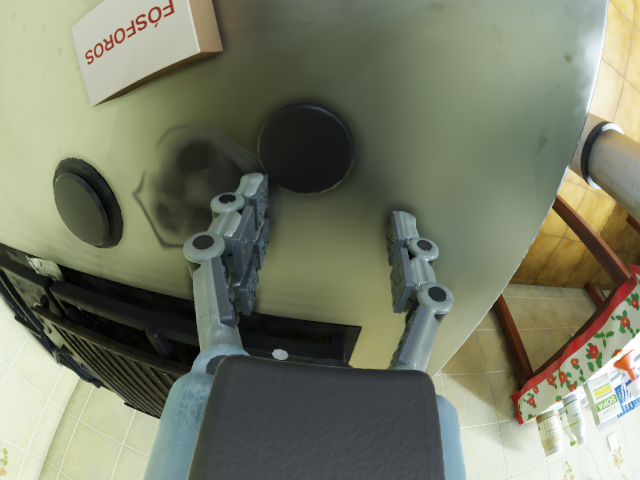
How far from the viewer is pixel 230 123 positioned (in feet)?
0.406

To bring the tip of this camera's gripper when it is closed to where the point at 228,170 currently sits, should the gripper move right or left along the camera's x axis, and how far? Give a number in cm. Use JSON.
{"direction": "left", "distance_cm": 5.3}

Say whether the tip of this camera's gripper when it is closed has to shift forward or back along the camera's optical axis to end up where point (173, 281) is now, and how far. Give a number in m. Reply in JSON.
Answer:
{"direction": "forward", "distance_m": 0.055}

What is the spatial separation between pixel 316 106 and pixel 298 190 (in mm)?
43

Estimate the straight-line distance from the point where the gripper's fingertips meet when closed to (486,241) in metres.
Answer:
0.101

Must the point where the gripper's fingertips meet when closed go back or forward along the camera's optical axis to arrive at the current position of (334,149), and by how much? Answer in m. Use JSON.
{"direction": "back", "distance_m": 0.022}

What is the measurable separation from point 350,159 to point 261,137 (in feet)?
0.142

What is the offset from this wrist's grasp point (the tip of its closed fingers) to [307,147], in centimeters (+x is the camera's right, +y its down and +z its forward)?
(-1.0, -3.4, -2.2)

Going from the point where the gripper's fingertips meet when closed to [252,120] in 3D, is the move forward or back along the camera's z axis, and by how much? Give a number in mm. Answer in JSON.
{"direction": "back", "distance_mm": 23}

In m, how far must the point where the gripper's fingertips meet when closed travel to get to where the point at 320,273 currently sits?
0.045

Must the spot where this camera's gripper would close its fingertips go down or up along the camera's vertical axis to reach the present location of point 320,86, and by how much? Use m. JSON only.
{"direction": "up", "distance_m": 0.060}

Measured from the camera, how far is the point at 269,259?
0.576 feet

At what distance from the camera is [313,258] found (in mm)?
172

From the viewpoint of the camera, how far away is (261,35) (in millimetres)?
97

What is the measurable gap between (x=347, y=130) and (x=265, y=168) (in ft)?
0.145

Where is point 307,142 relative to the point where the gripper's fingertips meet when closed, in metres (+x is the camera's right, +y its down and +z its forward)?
(-0.010, -0.036, -0.023)

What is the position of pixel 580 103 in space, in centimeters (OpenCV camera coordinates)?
(14.4, -7.5, 9.1)

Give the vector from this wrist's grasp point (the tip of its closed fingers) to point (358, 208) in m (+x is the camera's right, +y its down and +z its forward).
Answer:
(0.016, -0.009, 0.002)

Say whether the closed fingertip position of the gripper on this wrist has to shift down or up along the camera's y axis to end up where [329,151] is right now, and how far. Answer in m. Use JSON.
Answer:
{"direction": "up", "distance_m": 0.033}

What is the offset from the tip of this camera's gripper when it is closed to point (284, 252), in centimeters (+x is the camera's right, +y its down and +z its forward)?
(-2.6, 1.6, 2.5)
